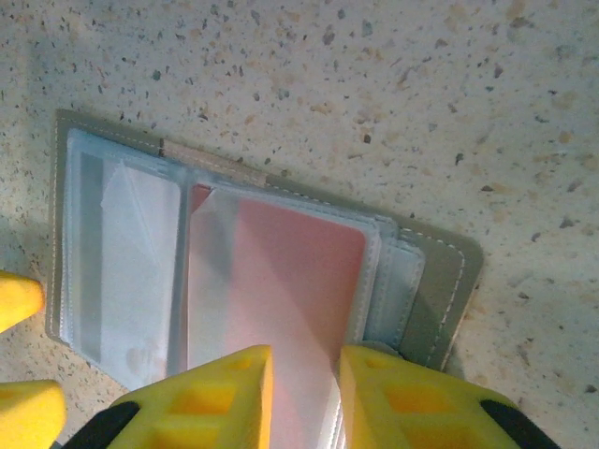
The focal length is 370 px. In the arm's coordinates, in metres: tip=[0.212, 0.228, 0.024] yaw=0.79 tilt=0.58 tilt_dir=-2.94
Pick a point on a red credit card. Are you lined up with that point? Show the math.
Red credit card: at (290, 270)
Where the gripper would land: (316, 354)
Offset right in the image ≈ -0.007 m
Offset up in the image ≈ 0.023 m
Image right, in the arm's axes = (cos(yaw), sin(yaw)) = (cos(0.79), sin(0.79)) = (0.704, 0.710)
Image up, in the arm's axes = (-sin(yaw), cos(yaw)) = (-0.710, 0.704)
Move = offset right · image right + offset up · image up = -0.007 · (0.704, 0.710) + 0.023 · (-0.710, 0.704) = (-0.021, 0.011) m
New position = tip + move = (0.212, 0.228) + (-0.021, 0.011) = (0.191, 0.239) m
Length of the move = √((-0.021)² + 0.011²) = 0.024 m
Lined up (within 0.02 m)? 0.024 ≥ 0.02, so no
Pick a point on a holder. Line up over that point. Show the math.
Holder: at (448, 270)
Where the gripper would land: (316, 354)
Offset right in the image ≈ 0.031 m
Offset up in the image ≈ 0.025 m
Image right, in the arm's axes = (cos(yaw), sin(yaw)) = (cos(0.79), sin(0.79)) = (0.704, 0.710)
Image up, in the arm's axes = (-sin(yaw), cos(yaw)) = (-0.710, 0.704)
Move = offset right · image right + offset up · image up = 0.031 · (0.704, 0.710) + 0.025 · (-0.710, 0.704) = (0.004, 0.040) m
New position = tip + move = (0.212, 0.228) + (0.004, 0.040) = (0.216, 0.268) m
Length of the move = √(0.004² + 0.040²) = 0.040 m
Lined up before the move (within 0.02 m)? 0.040 ≥ 0.02, so no
